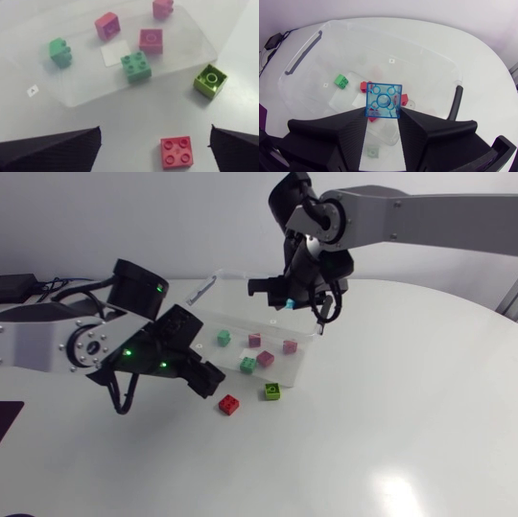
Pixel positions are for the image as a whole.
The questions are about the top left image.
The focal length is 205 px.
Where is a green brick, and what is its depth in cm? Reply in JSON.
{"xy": [136, 65], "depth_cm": 23.1}
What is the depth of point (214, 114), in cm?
24.3
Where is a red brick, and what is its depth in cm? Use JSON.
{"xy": [178, 153], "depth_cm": 20.1}
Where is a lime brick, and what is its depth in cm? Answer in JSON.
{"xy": [210, 80], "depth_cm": 25.5}
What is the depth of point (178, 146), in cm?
20.5
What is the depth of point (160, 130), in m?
0.235
